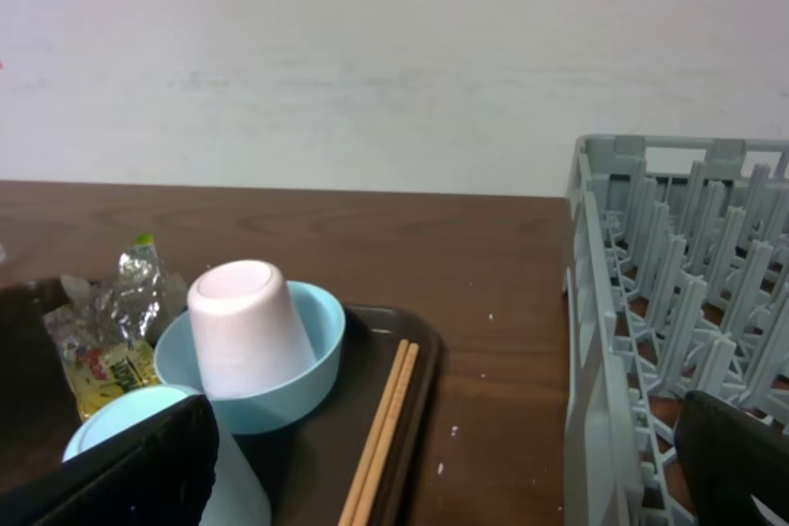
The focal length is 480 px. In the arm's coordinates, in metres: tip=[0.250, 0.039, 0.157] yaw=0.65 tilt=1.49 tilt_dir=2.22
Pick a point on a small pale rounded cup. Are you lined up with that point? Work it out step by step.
Small pale rounded cup: at (240, 487)
Spot straight below the gripper: below the picture
Gap right in the picture ≈ -0.101 m
Gap up in the picture ≈ 0.079 m
Picture right, in the arm's axes = (cos(yaw), sin(yaw)) = (cos(0.65), sin(0.65)) = (0.796, 0.605)
Picture up, in the arm's axes = (-sin(yaw), cos(yaw)) = (-0.605, 0.796)
Move = gap right × picture right + gap up × picture up = -0.101 × (0.796, 0.605) + 0.079 × (-0.605, 0.796) = (-0.128, 0.002) m
Target = tip + move = (0.250, 0.039) + (-0.128, 0.002) = (0.122, 0.041) m
Length of the move = √((-0.128)² + 0.002²) = 0.128 m
Lined up (within 0.02 m)? 0.128 ≥ 0.02, so no
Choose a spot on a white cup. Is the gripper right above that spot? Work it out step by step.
White cup: at (250, 333)
Spot straight below the gripper: below the picture
Gap right in the picture ≈ -0.112 m
Gap up in the picture ≈ 0.153 m
Picture right, in the arm's axes = (cos(yaw), sin(yaw)) = (cos(0.65), sin(0.65)) = (0.796, 0.605)
Picture up, in the arm's axes = (-sin(yaw), cos(yaw)) = (-0.605, 0.796)
Move = gap right × picture right + gap up × picture up = -0.112 × (0.796, 0.605) + 0.153 × (-0.605, 0.796) = (-0.182, 0.054) m
Target = tip + move = (0.250, 0.039) + (-0.182, 0.054) = (0.068, 0.093) m
Length of the move = √((-0.182)² + 0.054²) = 0.190 m
Lined up (within 0.02 m)? 0.190 ≥ 0.02, so no
